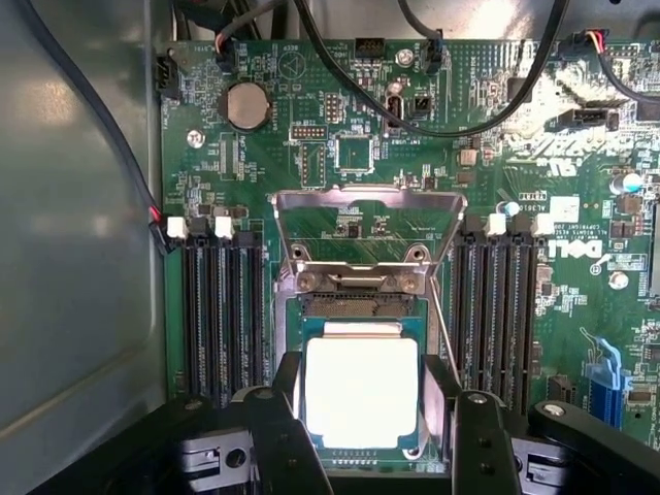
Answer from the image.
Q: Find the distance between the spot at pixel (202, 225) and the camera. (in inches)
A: The spot at pixel (202, 225) sits about 6.8 in away.
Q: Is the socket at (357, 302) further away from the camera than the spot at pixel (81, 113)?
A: Yes.
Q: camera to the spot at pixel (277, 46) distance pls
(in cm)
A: It's about 18.4 cm away.
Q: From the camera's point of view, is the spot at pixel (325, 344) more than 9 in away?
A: No.
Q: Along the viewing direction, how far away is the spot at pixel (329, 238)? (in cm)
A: The spot at pixel (329, 238) sits about 19.0 cm away.
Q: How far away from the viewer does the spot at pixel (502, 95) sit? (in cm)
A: About 18.3 cm.
